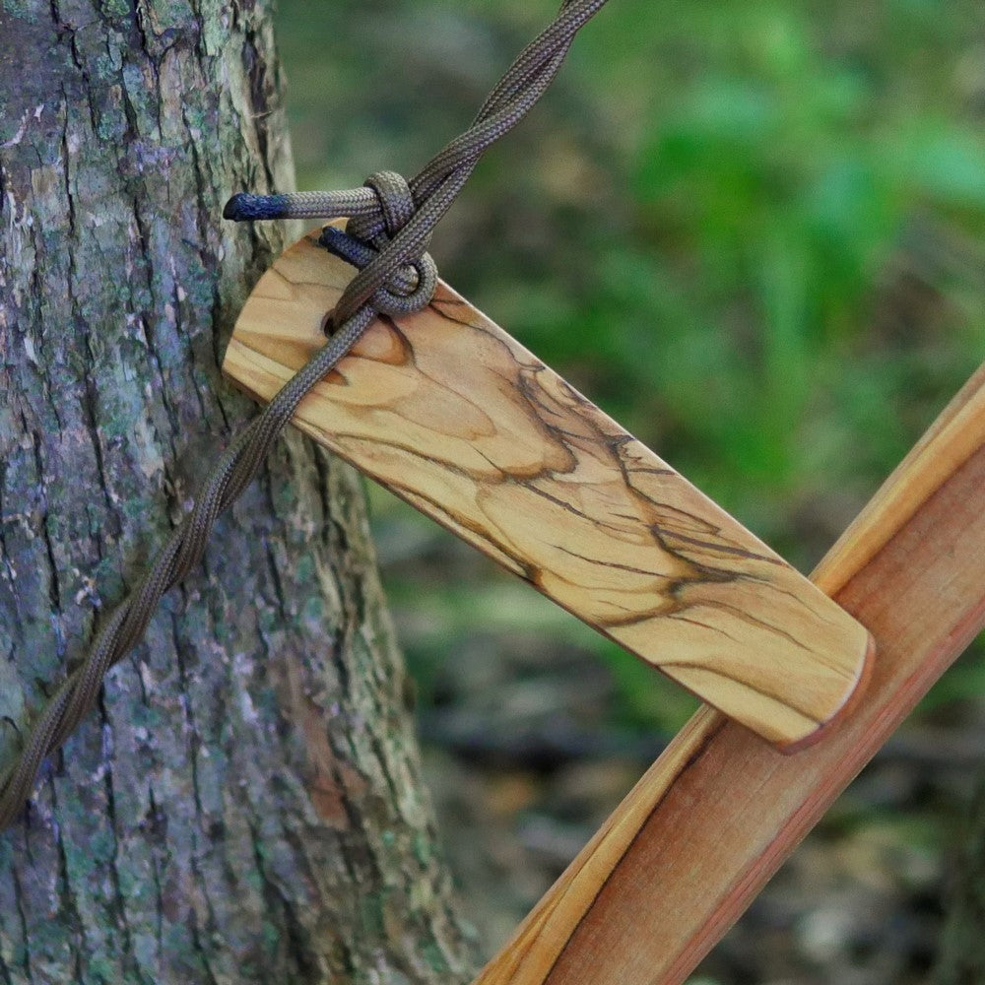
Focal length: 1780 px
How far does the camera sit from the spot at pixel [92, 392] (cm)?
27.2 cm
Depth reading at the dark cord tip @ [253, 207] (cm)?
25.0 cm
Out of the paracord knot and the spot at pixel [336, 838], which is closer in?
The paracord knot
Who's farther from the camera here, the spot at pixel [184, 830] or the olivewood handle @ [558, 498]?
The spot at pixel [184, 830]
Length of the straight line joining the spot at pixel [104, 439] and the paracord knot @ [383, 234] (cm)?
5.5 cm
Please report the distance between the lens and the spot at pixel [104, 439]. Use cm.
27.5 cm
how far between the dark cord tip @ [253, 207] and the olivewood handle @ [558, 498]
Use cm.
6.1 cm
